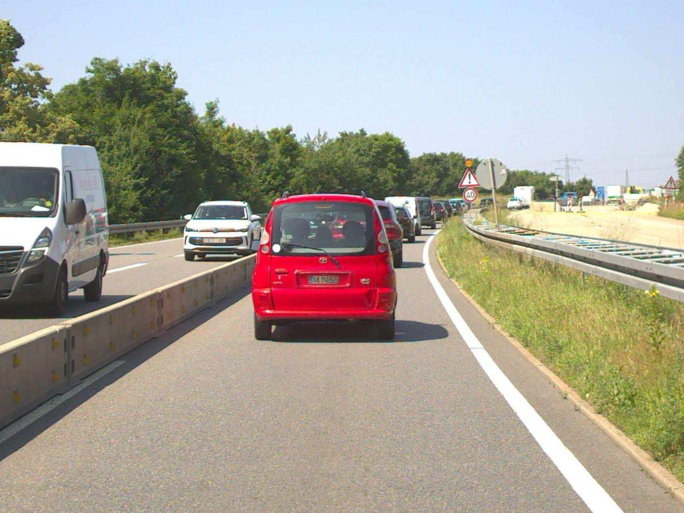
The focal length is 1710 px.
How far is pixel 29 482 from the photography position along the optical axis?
935 cm

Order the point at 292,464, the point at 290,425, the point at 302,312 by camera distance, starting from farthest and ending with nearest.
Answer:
the point at 302,312 > the point at 290,425 > the point at 292,464

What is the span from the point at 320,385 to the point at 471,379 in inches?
56.0

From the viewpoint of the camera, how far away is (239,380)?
49.1 feet

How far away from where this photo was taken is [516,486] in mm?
9327

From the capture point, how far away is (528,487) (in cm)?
937

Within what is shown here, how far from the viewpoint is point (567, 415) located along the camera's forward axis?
12.5 m

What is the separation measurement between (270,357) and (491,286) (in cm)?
1067

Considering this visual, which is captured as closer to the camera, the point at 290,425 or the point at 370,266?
the point at 290,425

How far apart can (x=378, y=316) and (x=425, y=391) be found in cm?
454

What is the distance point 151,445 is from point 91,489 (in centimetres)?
177

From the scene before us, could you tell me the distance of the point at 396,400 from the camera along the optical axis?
44.2 ft

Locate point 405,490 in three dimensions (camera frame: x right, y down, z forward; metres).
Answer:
(0.35, 1.26, 9.27)

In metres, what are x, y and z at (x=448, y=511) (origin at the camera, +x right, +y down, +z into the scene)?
(0.54, 1.28, 8.64)

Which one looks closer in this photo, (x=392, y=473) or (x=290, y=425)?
(x=392, y=473)

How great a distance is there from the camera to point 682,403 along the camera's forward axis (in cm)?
988

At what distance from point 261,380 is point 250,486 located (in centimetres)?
578

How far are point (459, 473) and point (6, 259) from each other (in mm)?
15175

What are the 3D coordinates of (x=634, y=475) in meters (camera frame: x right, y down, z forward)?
(1.67, 1.24, 9.77)

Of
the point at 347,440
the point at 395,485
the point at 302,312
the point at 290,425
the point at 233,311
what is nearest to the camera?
the point at 395,485

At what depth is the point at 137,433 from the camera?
11.5 meters

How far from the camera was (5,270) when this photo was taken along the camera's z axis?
24032 mm
